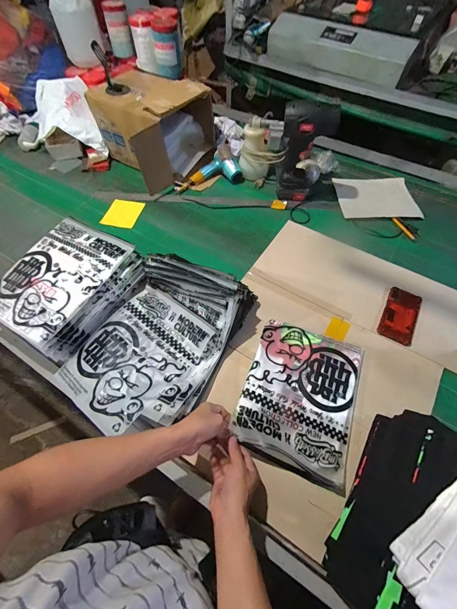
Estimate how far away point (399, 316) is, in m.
0.720
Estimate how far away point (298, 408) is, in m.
0.594
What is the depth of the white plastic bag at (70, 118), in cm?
109.2
